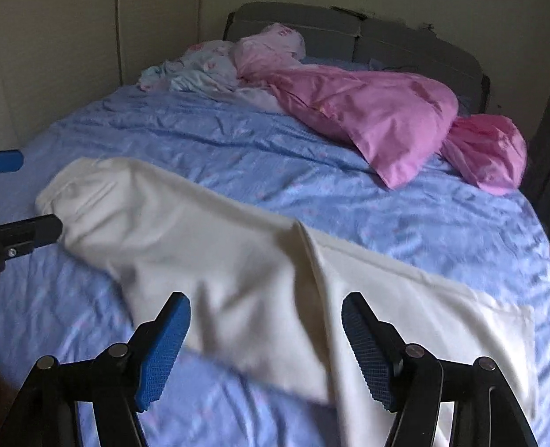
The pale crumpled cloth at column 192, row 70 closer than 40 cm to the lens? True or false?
False
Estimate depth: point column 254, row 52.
Close to 92.6 cm.
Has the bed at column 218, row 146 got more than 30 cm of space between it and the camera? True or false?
True
